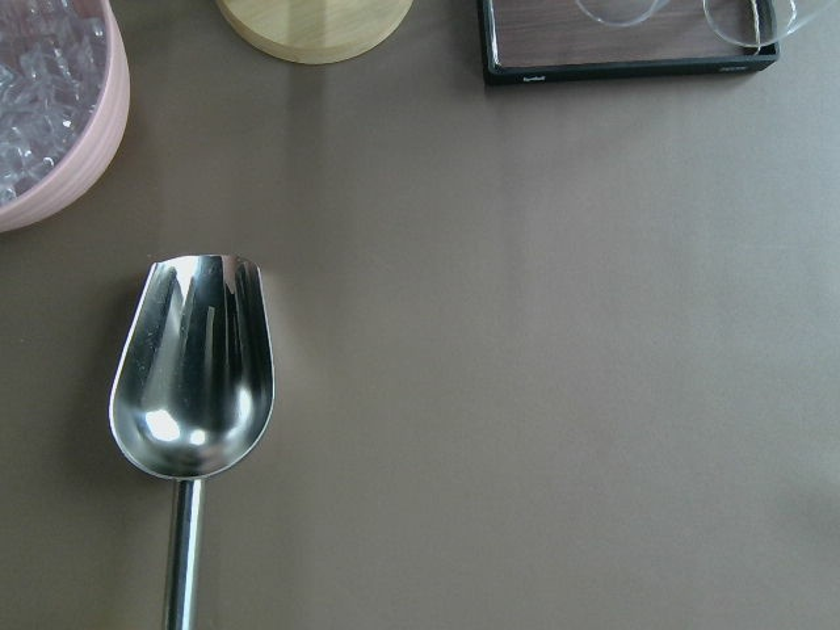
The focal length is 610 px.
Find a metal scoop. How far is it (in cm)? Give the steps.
Location: (193, 383)
Opposite edges: (110, 416), (244, 455)
Span in pixels = √((244 - 110)² + (455 - 416)²) = 140 px
Physical span ≈ 8.3 cm
Depth = focal length × physical span / span in pixels = 610 × 8.3 / 140 = 36.2 cm
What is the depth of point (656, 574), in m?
0.408
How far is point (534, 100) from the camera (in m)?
0.441
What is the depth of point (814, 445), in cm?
42.3
